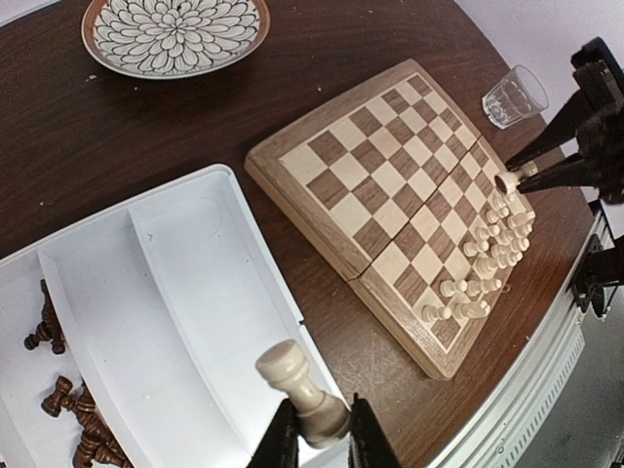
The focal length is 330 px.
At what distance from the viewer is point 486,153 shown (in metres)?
0.391

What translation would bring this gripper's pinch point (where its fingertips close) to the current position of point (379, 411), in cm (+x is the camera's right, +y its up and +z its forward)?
(5.4, -10.6, 18.6)

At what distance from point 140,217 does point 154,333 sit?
3.61 inches

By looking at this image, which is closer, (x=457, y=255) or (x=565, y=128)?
(x=565, y=128)

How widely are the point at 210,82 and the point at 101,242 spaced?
0.629 ft

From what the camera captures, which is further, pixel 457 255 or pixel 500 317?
pixel 500 317

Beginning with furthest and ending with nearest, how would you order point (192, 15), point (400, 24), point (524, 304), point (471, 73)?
point (471, 73), point (400, 24), point (524, 304), point (192, 15)

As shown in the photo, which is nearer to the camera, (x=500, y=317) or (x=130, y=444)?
(x=130, y=444)

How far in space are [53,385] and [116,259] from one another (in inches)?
4.66

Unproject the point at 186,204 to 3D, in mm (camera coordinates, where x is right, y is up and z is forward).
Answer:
(-113, 33, 259)

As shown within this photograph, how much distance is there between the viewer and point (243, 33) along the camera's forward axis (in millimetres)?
308

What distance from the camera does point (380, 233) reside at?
29.6cm

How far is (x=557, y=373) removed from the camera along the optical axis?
38.6 centimetres

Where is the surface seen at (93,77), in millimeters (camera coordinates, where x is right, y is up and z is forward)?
(-234, 170, 252)

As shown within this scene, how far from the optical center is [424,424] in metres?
0.292

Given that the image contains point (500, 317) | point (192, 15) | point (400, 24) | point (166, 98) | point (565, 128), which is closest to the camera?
point (565, 128)

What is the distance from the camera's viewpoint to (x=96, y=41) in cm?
23.3

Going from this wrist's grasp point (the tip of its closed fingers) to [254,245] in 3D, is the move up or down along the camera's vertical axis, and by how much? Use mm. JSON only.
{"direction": "up", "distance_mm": 52}

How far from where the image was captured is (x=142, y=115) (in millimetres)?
265

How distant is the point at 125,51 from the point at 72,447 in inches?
14.61

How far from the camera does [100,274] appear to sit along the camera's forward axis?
22.0cm

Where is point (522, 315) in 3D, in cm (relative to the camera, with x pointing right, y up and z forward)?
(27.3, -9.7, 38.2)

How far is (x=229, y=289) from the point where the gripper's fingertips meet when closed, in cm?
18.1

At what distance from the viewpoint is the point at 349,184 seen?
0.973 ft

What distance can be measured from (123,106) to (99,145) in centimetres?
4.7

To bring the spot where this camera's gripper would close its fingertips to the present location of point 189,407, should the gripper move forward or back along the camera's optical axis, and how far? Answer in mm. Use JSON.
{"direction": "forward", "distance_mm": 128}

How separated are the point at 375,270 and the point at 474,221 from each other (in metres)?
0.152
